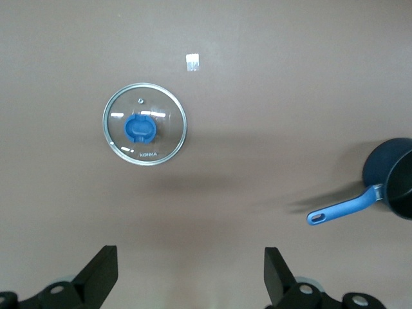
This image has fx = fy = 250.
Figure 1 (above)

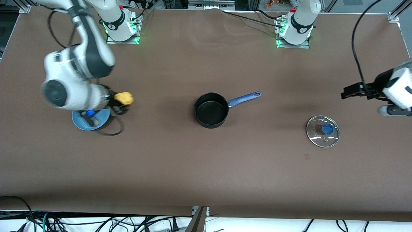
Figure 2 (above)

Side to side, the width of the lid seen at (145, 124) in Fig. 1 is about 17.2 centimeters.
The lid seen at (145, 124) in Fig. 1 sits 47.3 centimeters from the camera.
